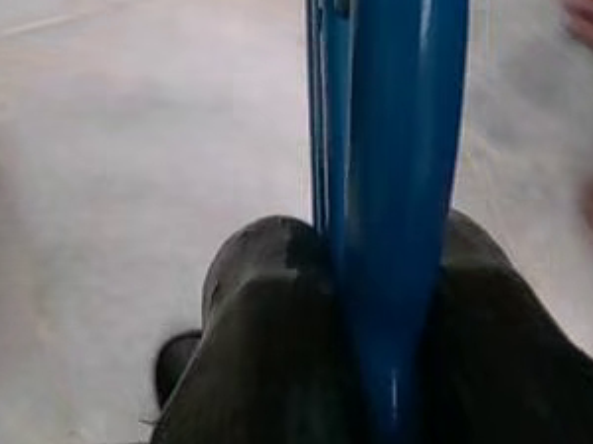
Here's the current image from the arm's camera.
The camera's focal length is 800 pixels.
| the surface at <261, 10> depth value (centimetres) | 61.9 |
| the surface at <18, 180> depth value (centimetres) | 60.7 |
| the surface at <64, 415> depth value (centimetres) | 60.6 |
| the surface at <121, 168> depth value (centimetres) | 61.2 |
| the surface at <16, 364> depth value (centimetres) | 60.4 |
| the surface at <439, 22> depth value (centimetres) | 6.3 |
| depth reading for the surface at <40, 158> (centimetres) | 60.8 |
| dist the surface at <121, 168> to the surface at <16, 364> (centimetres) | 16.9 |
